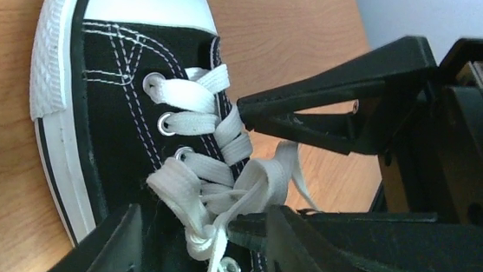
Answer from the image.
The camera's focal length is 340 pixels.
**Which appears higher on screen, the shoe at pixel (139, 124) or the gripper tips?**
The shoe at pixel (139, 124).

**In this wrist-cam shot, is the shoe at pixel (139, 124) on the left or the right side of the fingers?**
Left.

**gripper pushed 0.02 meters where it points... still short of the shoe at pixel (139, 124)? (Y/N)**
Y.

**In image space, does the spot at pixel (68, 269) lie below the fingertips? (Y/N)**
Y.

